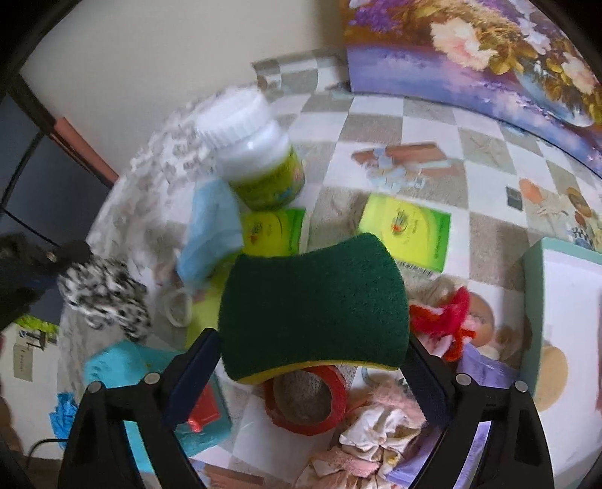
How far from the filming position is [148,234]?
0.25m

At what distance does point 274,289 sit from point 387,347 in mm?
61

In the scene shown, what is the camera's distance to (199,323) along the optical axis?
18.0cm

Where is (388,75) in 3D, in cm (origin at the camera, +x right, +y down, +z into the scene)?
(10.8, -24.5, 20.9)

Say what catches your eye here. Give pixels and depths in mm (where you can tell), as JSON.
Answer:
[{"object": "sponge", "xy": [314, 306], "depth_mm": 106}, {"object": "red tape ring", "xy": [304, 404]}]

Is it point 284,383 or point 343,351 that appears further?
point 284,383

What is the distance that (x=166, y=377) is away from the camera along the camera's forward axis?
6.7 centimetres

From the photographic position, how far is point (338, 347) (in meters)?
0.09

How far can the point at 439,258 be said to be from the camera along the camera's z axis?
12.8 cm

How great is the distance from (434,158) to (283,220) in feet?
0.52

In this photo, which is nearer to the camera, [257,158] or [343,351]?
[343,351]

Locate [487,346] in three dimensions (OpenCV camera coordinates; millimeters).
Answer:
(128, 57, 117)

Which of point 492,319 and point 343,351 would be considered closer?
point 343,351

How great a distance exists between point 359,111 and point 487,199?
0.18m

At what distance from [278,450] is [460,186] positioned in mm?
262

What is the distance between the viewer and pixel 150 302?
0.21 m

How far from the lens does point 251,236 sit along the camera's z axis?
16.9 cm

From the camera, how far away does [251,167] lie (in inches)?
5.57
